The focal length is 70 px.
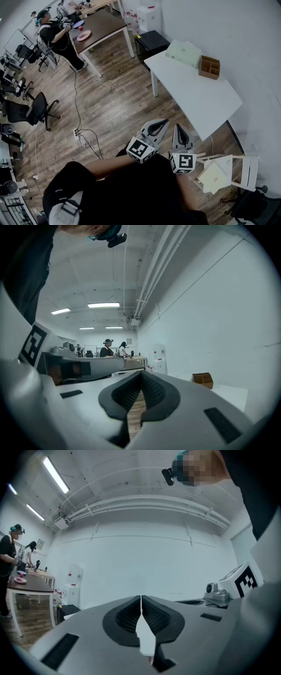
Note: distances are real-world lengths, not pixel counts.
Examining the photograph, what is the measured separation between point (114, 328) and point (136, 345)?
2.391 metres

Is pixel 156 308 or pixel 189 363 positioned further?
pixel 156 308

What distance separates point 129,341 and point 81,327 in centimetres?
443.4

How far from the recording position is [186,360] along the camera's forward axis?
1036 millimetres

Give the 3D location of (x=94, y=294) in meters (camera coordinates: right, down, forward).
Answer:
(-2.119, -1.925, 2.298)

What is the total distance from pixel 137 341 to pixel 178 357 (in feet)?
15.177

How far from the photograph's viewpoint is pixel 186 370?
1010 mm

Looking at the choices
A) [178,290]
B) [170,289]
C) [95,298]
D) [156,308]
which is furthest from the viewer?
[95,298]

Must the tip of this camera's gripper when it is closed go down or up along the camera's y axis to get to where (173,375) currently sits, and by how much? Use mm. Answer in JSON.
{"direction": "down", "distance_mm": 460}

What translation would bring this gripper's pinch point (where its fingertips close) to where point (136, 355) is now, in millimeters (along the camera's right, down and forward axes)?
(-414, 1429, 5390)

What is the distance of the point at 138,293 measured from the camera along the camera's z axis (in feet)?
7.047

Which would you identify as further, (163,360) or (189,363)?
(163,360)

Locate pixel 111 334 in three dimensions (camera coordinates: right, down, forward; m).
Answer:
(-2.533, -0.200, 5.391)

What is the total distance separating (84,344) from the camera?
4.740 metres

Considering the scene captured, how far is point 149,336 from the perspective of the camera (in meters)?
2.970

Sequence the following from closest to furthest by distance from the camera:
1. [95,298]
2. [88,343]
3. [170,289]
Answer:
[170,289]
[95,298]
[88,343]

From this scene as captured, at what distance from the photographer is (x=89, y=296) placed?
2290mm

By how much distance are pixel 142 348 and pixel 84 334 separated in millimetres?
5262

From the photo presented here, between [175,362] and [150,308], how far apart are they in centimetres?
227.0

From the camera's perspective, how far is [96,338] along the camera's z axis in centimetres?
505.5

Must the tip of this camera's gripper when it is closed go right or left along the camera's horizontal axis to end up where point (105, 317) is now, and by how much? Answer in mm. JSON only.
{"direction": "left", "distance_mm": 2412}

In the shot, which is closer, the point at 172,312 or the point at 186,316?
the point at 186,316

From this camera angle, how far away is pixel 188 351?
1.005 m

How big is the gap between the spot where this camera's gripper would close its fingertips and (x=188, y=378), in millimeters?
835

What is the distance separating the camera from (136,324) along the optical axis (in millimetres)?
4225

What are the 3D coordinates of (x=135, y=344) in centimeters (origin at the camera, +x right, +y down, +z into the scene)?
(-46.7, 63.7, 568.0)

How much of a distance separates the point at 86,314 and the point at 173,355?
16.178ft
